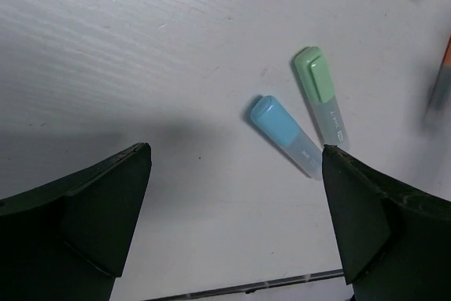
fingertips → the green-capped marker at (x=312, y=65): 11 cm.
the light blue marker at (x=270, y=117) depth along approach from the gripper tips: 6 cm.
the light blue marker at (x=270, y=117) left or right of hand: Right.
